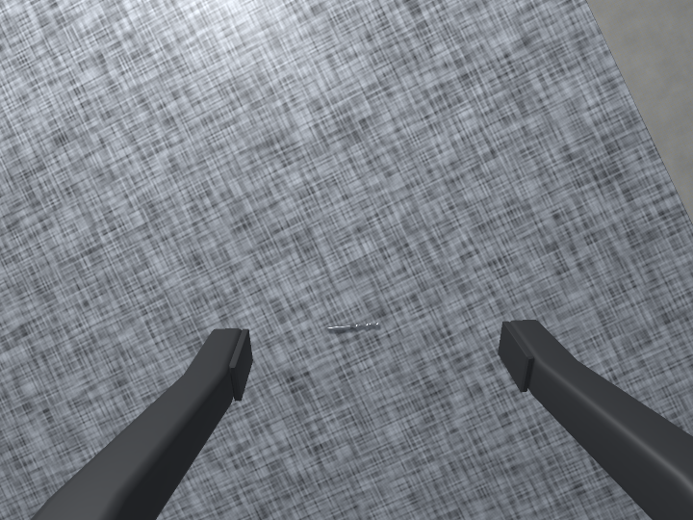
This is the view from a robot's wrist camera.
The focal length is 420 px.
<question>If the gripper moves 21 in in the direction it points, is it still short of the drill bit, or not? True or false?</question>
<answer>false</answer>
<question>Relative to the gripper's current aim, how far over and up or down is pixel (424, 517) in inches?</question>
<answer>2.9 in to the right, then 13.0 in down</answer>
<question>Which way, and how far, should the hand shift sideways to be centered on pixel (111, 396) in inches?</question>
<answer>9.7 in to the left</answer>
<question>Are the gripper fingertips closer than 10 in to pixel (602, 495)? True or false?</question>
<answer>false</answer>
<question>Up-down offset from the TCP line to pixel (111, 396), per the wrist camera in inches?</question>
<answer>9.0 in down</answer>
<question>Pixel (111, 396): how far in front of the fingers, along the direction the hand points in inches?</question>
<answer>9.4 in</answer>
